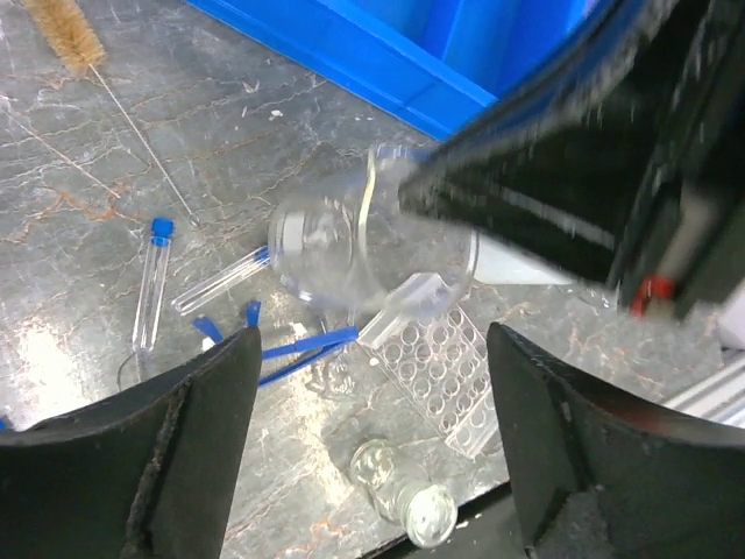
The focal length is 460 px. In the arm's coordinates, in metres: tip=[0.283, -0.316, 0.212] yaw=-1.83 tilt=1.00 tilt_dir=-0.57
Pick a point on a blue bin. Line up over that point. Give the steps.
Blue bin: at (431, 61)
Going straight down, the gripper lands at: (258, 320)
Gap right in the picture ≈ 0.089 m
Gap up in the picture ≈ 0.166 m
Picture right, in the arm's axes = (cos(yaw), sin(yaw)) = (cos(-1.83), sin(-1.83)) = (-0.256, -0.967)
Picture up, in the arm's axes = (-sin(yaw), cos(yaw)) = (0.967, -0.256)
Move = gap right × picture right + gap up × picture up = 0.089 × (-0.256, -0.967) + 0.166 × (0.967, -0.256) = (0.138, -0.129) m
Target = tip + move = (0.283, -0.316) + (0.138, -0.129) = (0.421, -0.445) m
Distance to move = √(0.138² + (-0.129)²) = 0.189 m
Lined up to begin with (within 0.02 m)? 0.189 ≥ 0.02, so no
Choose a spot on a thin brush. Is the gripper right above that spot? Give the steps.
Thin brush: at (61, 20)
Going straight down, the gripper lands at: (258, 320)
Gap right in the picture ≈ -0.121 m
Gap up in the picture ≈ 0.178 m
Picture right, in the arm's axes = (cos(yaw), sin(yaw)) = (cos(-1.83), sin(-1.83)) = (-0.256, -0.967)
Picture up, in the arm's axes = (-sin(yaw), cos(yaw)) = (0.967, -0.256)
Move = gap right × picture right + gap up × picture up = -0.121 × (-0.256, -0.967) + 0.178 × (0.967, -0.256) = (0.203, 0.071) m
Target = tip + move = (0.283, -0.316) + (0.203, 0.071) = (0.486, -0.245) m
Distance to move = √(0.203² + 0.071²) = 0.215 m
Lined up (within 0.02 m)? 0.215 ≥ 0.02, so no
